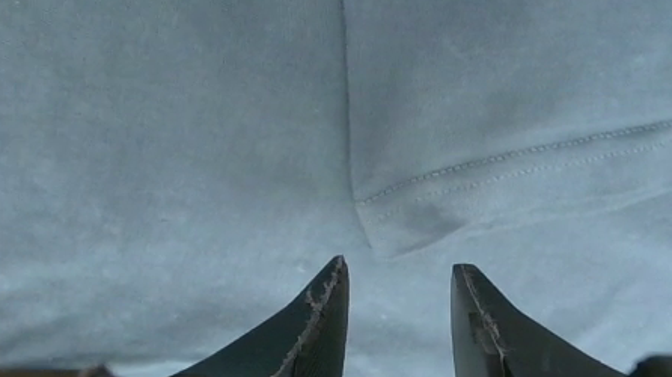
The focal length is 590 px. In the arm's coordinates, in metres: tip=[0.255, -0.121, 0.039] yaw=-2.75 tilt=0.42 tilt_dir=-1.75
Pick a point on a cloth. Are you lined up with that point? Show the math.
Cloth: at (583, 68)
Going straight down, the gripper lands at: (381, 222)
Gap right in the image: about 0.055 m
Gap up in the image: about 0.042 m
Image right, in the arm's axes = (cos(yaw), sin(yaw)) = (cos(-2.75), sin(-2.75)) = (-0.924, -0.382)
Image up, in the arm's axes = (-sin(yaw), cos(yaw)) = (0.382, -0.924)
Move = gap right * image right + gap up * image up = 0.055 * (-0.924, -0.382) + 0.042 * (0.382, -0.924) = (-0.035, -0.060) m
New position = tip + move = (0.255, -0.121) + (-0.035, -0.060) = (0.220, -0.181) m
Length of the move = sqrt((-0.035)^2 + (-0.060)^2) = 0.069 m
Lined up (within 0.02 m)? 0.069 >= 0.02, so no
